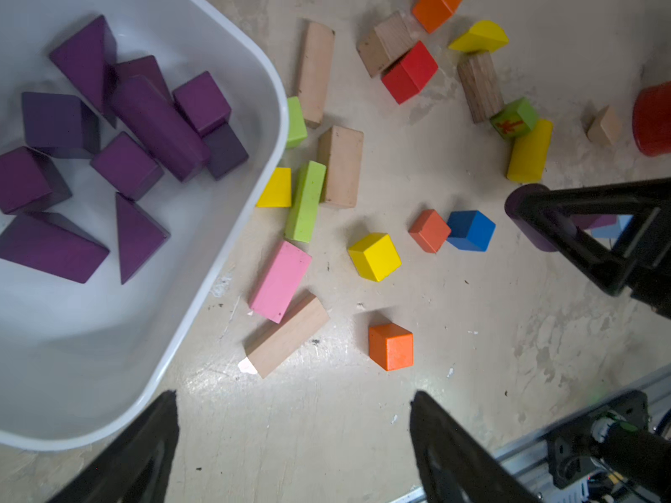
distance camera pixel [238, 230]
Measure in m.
0.163 metres.
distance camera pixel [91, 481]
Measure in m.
0.054 metres.
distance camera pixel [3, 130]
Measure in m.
0.146 metres.
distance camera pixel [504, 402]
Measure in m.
0.370 metres.
